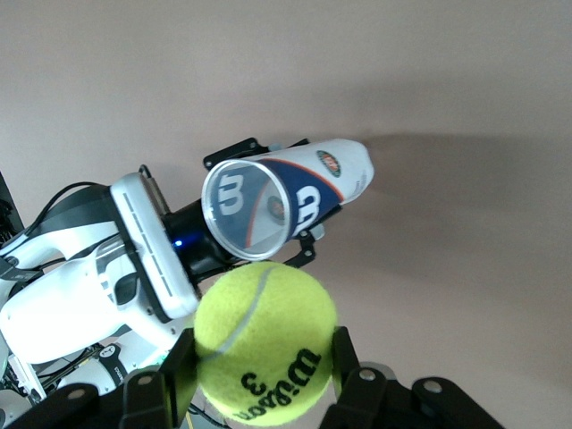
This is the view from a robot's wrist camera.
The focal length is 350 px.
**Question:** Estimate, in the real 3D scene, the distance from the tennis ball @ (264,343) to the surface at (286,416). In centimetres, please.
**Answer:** ~3.1 centimeters

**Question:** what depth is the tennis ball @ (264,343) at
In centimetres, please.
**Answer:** ~12.3 centimeters

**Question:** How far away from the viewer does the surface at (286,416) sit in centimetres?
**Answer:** ~12.9 centimeters

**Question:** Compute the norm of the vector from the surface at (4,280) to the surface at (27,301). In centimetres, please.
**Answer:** ~9.4 centimeters

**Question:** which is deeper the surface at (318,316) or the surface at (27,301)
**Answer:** the surface at (27,301)

